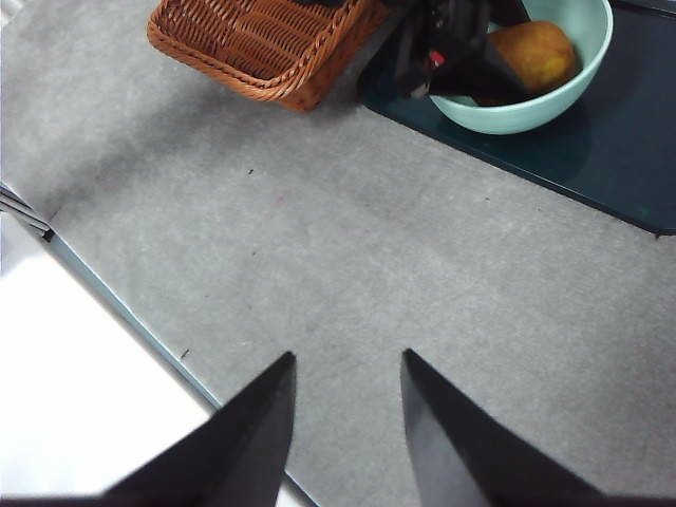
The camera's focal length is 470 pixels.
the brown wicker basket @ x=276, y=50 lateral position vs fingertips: 6 cm to the left
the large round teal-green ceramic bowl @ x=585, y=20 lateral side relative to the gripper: right
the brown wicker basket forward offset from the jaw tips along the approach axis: 37 cm
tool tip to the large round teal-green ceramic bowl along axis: 24 cm
